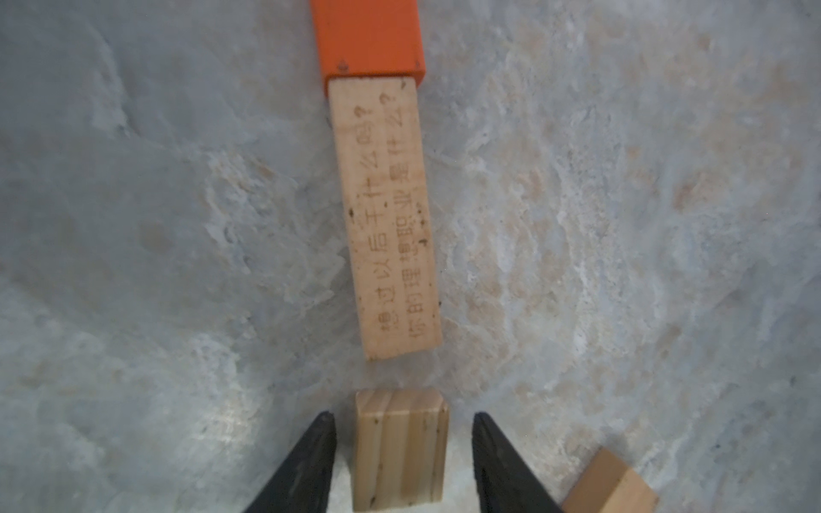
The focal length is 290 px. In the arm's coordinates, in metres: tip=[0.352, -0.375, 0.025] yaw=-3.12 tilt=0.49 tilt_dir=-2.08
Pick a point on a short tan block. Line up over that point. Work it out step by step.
Short tan block: at (400, 452)
Going straight down, the gripper lands at: (405, 423)
Offset right in the image ≈ -0.002 m
Offset up in the image ≈ -0.006 m
Image right, in the arm's axes = (cos(yaw), sin(yaw)) = (cos(-3.12), sin(-3.12)) = (-1.000, -0.022)
Image up, in the arm's axes = (-sin(yaw), cos(yaw)) = (0.022, -1.000)
Move = offset right * image right + offset up * image up = -0.002 * (-1.000, -0.022) + (-0.006) * (0.022, -1.000) = (0.002, 0.006) m
Goal = tip + move = (0.352, -0.375) + (0.002, 0.006) = (0.354, -0.369) m
Length of the move = sqrt(0.002^2 + 0.006^2) = 0.006 m
Lined up before moving (within 0.02 m)? 0.006 < 0.02, so yes
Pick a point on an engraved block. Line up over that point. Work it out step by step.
Engraved block: at (386, 217)
Going straight down, the gripper lands at: (405, 423)
Offset right in the image ≈ -0.008 m
Offset up in the image ≈ 0.062 m
Image right, in the arm's axes = (cos(yaw), sin(yaw)) = (cos(-3.12), sin(-3.12)) = (-1.000, -0.022)
Image up, in the arm's axes = (-sin(yaw), cos(yaw)) = (0.022, -1.000)
Move = offset right * image right + offset up * image up = -0.008 * (-1.000, -0.022) + 0.062 * (0.022, -1.000) = (0.009, -0.062) m
Goal = tip + move = (0.352, -0.375) + (0.009, -0.062) = (0.361, -0.437) m
Length of the move = sqrt(0.009^2 + (-0.062)^2) = 0.063 m
Lined up before moving (within 0.02 m)? 0.063 >= 0.02, so no
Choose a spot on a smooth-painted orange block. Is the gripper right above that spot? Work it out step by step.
Smooth-painted orange block: at (366, 35)
Going straight down, the gripper lands at: (405, 423)
Offset right in the image ≈ -0.013 m
Offset up in the image ≈ 0.108 m
Image right, in the arm's axes = (cos(yaw), sin(yaw)) = (cos(-3.12), sin(-3.12)) = (-1.000, -0.022)
Image up, in the arm's axes = (-sin(yaw), cos(yaw)) = (0.022, -1.000)
Move = offset right * image right + offset up * image up = -0.013 * (-1.000, -0.022) + 0.108 * (0.022, -1.000) = (0.015, -0.108) m
Goal = tip + move = (0.352, -0.375) + (0.015, -0.108) = (0.367, -0.483) m
Length of the move = sqrt(0.015^2 + (-0.108)^2) = 0.109 m
Lined up (within 0.02 m)? 0.109 >= 0.02, so no
